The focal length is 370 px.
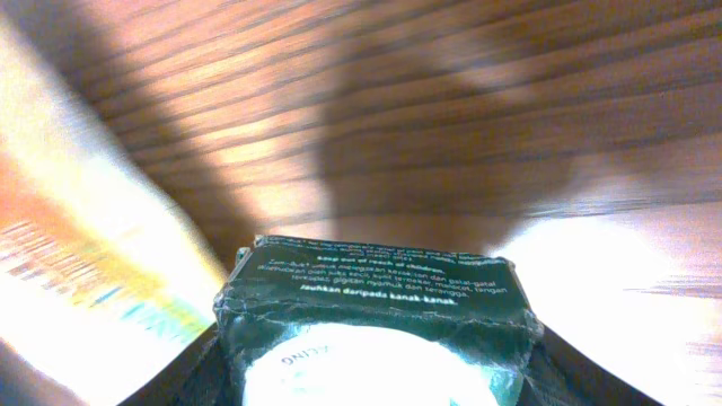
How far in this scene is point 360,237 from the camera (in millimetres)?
121

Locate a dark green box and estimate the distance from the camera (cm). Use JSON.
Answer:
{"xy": [378, 305], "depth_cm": 6.4}

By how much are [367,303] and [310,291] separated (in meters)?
0.011

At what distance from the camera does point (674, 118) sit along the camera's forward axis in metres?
0.075

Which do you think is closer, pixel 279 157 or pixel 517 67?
pixel 517 67

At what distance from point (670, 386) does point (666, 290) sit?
0.036 m

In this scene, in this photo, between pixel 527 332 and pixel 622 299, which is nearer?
pixel 527 332

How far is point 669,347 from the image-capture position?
10.0 cm

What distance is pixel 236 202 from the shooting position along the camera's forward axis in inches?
5.28

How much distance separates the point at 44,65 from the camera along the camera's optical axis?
135 mm

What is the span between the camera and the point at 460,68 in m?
0.085

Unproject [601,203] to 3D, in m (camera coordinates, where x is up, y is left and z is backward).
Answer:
(-0.001, -0.059, -0.088)

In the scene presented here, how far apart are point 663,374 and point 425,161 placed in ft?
0.305

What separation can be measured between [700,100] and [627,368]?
0.080 meters

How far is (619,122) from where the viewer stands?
7.9cm

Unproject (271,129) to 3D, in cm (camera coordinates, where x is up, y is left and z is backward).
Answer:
(2.2, 2.7, -11.3)

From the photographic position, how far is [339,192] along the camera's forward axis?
115 millimetres
